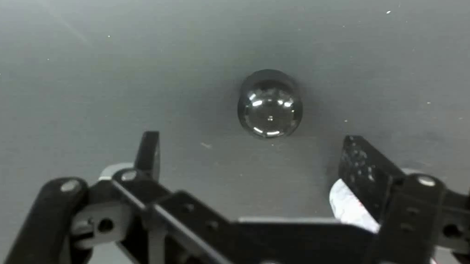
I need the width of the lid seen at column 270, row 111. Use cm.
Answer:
I'd say 5.1 centimeters.
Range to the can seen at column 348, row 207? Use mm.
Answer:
Maybe 291 millimeters.
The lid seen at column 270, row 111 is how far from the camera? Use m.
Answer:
0.265 meters.
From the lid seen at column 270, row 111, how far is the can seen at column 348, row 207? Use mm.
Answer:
Just about 114 millimeters.
